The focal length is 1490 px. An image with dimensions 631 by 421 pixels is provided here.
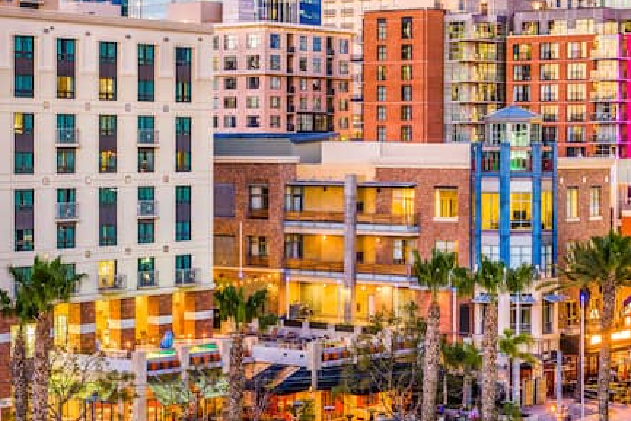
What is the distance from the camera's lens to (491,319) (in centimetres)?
7528

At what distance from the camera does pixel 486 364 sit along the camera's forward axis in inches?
2960

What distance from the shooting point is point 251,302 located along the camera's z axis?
65624 mm

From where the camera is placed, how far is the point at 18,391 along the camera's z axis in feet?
220

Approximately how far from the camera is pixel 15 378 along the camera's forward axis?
68.1 m

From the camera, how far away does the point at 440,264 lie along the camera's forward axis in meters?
73.9

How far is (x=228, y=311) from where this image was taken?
66.0 meters
